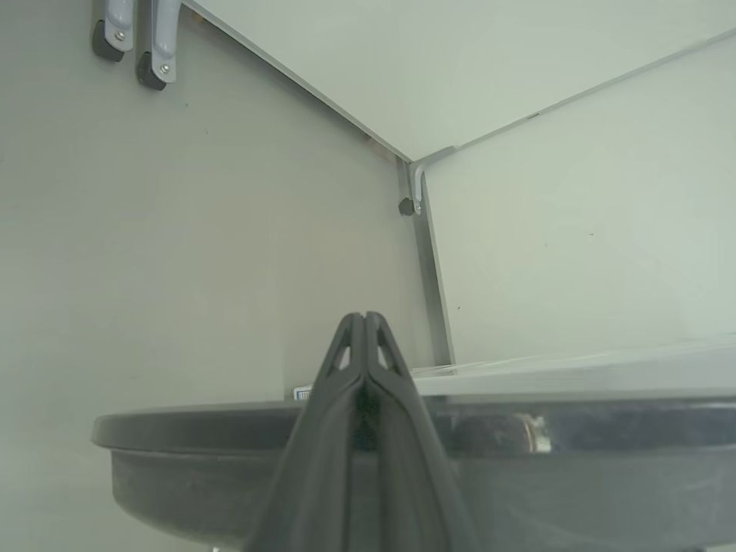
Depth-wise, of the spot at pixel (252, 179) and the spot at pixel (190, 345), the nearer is the spot at pixel (190, 345).
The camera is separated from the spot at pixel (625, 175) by 89.5 centimeters.
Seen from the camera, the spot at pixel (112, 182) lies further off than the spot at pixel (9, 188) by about 9.9 centimeters.
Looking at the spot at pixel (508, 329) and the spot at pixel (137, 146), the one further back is the spot at pixel (508, 329).
